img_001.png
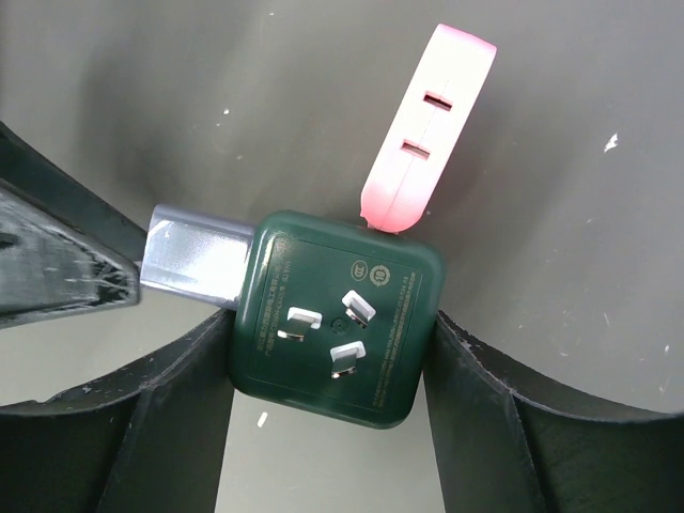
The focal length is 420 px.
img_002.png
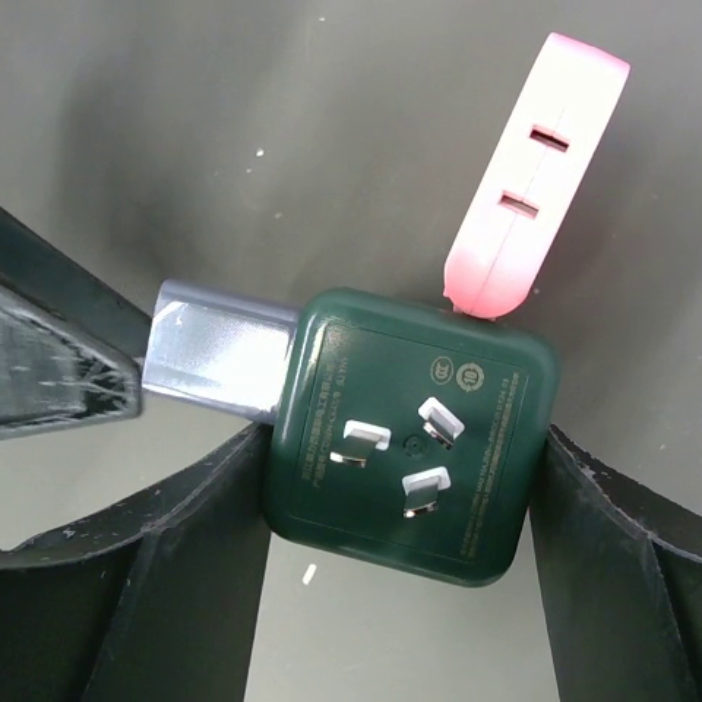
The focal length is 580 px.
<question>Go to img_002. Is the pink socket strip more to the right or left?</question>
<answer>right</answer>
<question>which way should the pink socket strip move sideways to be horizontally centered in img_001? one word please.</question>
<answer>left</answer>
